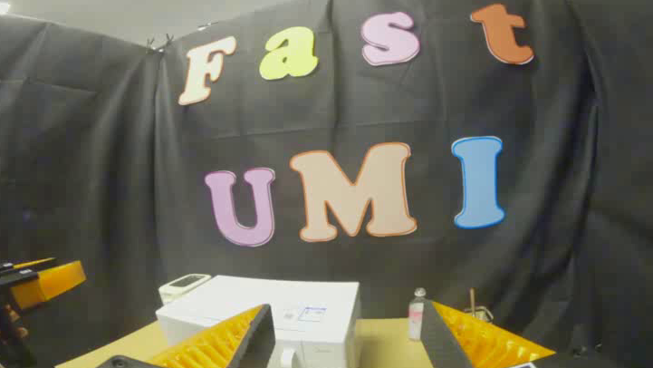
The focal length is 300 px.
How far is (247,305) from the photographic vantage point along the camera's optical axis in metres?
0.58

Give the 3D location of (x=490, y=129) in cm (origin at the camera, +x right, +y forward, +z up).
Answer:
(48.4, 75.9, 18.7)

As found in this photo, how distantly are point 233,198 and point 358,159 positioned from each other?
46.1 centimetres

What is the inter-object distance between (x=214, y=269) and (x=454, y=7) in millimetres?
1401

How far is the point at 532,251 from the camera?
2.394ft

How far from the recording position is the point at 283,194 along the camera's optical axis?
36.83 inches

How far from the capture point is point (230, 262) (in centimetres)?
101.0

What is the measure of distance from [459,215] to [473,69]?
20.29 inches

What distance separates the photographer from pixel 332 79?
2.896 ft

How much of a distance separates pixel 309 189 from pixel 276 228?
0.19m

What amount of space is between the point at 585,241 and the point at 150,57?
6.276ft

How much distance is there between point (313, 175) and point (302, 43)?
0.53 m

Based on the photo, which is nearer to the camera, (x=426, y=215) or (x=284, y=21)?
(x=426, y=215)

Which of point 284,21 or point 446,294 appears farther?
point 284,21

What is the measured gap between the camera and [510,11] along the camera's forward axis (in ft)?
2.29

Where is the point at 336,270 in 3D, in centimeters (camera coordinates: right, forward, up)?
(2.9, 90.6, -31.6)

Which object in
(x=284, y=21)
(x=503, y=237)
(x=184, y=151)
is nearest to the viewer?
(x=503, y=237)

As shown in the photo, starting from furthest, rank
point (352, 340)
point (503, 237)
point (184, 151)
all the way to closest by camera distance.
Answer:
point (184, 151) → point (503, 237) → point (352, 340)

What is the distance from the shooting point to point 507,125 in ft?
2.44

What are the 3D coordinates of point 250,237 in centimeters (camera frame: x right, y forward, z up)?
(-26.6, 98.0, -21.1)

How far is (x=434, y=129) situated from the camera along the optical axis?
31.73 inches

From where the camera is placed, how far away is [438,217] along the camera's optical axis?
2.667 feet
